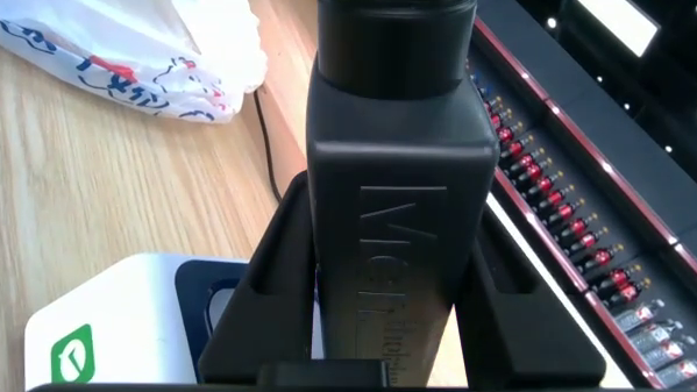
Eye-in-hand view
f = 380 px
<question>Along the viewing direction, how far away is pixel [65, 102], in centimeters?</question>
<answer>19.3</answer>
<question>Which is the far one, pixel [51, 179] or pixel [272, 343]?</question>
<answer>pixel [51, 179]</answer>
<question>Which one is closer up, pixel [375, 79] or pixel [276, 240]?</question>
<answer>pixel [375, 79]</answer>
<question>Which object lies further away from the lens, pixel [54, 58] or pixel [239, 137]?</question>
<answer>pixel [239, 137]</answer>
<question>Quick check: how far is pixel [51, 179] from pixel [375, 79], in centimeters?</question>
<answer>15.4</answer>
